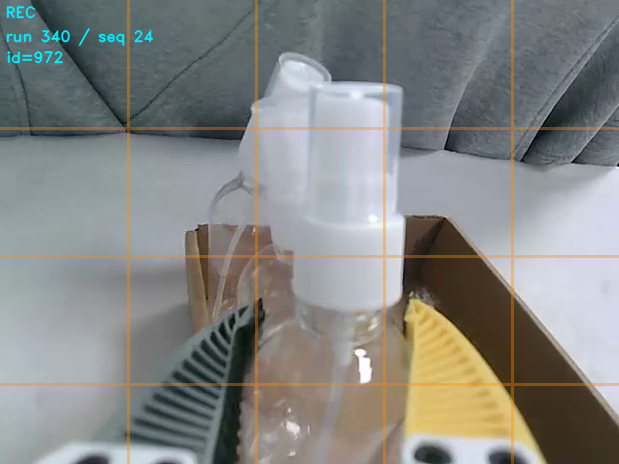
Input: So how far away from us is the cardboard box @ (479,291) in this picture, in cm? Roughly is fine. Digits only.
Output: 27
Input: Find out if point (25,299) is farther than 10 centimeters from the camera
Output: yes
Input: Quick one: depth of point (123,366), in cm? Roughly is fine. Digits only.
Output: 24
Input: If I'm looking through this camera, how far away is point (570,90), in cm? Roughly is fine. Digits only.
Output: 39
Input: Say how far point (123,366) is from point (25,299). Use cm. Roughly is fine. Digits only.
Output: 8
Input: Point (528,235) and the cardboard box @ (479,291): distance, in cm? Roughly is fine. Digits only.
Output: 13
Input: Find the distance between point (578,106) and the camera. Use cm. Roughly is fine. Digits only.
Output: 40
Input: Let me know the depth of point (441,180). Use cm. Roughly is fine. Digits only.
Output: 42
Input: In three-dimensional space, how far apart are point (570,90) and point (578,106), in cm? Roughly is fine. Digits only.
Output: 2
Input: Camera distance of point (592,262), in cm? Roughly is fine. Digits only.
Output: 35
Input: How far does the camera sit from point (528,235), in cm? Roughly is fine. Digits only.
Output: 37
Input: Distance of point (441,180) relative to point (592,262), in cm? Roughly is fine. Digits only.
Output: 14
